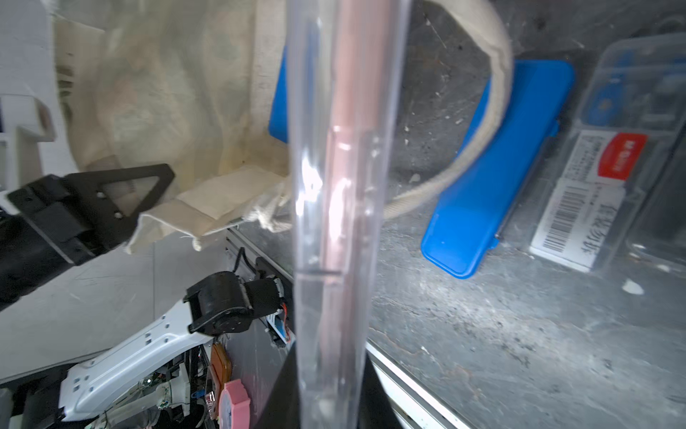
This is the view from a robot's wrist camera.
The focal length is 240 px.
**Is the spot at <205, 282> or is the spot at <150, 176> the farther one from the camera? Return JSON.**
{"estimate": "spot at <205, 282>"}

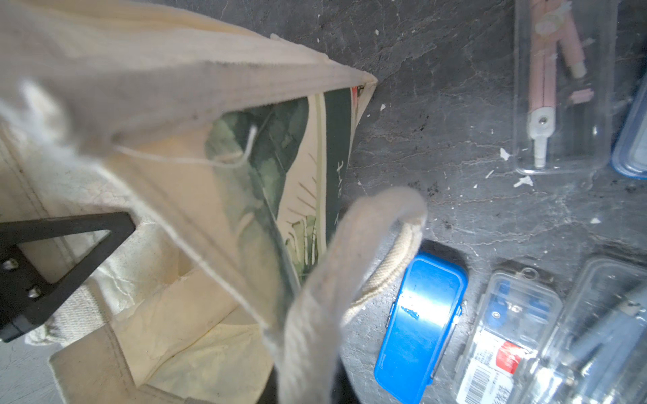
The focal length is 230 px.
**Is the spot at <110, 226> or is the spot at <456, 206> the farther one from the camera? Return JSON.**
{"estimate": "spot at <456, 206>"}

